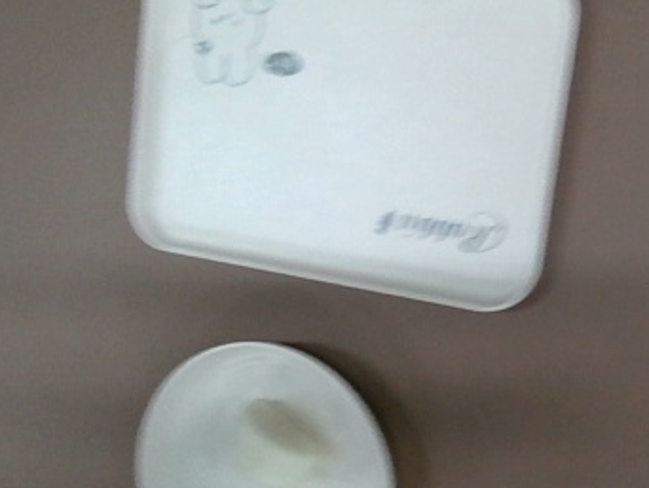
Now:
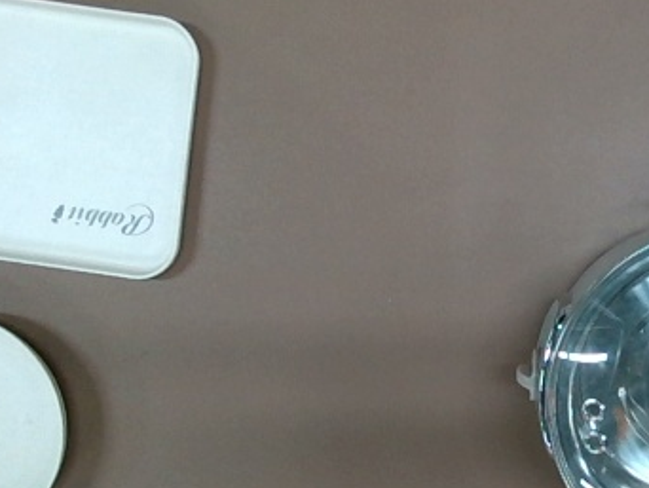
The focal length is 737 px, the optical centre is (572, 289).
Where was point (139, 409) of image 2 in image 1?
[477, 475]
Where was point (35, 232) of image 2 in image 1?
[358, 246]
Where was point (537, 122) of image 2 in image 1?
out of view
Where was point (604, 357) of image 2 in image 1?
out of view
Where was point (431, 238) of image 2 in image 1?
out of view
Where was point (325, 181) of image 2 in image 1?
out of view
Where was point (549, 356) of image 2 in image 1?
out of view
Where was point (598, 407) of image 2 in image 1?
out of view
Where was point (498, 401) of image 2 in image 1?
out of view
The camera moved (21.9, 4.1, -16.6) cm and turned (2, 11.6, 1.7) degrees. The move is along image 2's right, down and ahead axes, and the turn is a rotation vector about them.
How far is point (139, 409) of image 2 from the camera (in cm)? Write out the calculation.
In image 1: (477, 475)
Lens distortion: small
Without the rotation = (477, 475) rotated by (-2, -11.6, -1.7) degrees = (324, 518)
Parallax in x = 324 - 139 = 185 px
Pixels from centre = 324 - 572 = -248 px
Depth = (focal length * move right - pixels from centre * move ahead) / parallax = (737 * 21.9 - (-248) * (-16.6)) / 185 = (16140.3 - 4116.8) / 185 = 12023.5 / 185 = 65.0 cm
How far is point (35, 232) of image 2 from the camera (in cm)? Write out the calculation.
In image 1: (358, 246)
Lens distortion: too large to triangulate
Depth ~ 62.1 cm
